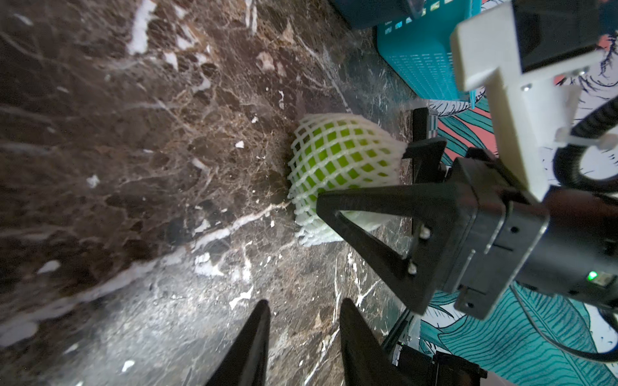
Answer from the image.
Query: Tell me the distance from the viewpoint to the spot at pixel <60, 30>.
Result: 7.7 cm.
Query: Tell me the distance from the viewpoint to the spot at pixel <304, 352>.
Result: 20.4 cm.
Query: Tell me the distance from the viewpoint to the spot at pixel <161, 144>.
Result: 10.3 cm.
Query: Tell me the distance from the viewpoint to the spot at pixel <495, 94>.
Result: 11.1 cm.
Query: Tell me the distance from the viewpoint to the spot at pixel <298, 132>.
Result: 17.2 cm.
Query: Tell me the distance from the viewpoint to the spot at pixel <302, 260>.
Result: 19.5 cm.
